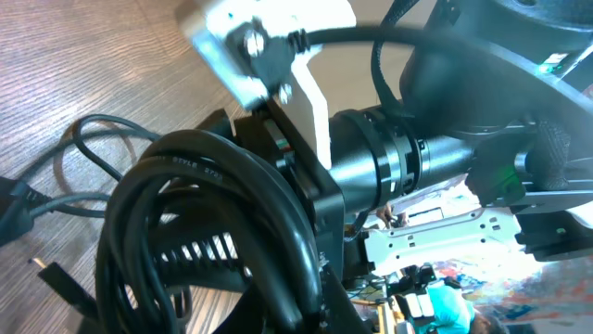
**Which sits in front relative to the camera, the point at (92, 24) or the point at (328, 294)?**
the point at (328, 294)

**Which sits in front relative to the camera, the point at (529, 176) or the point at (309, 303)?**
the point at (309, 303)

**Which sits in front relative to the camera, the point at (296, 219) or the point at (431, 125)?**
the point at (296, 219)

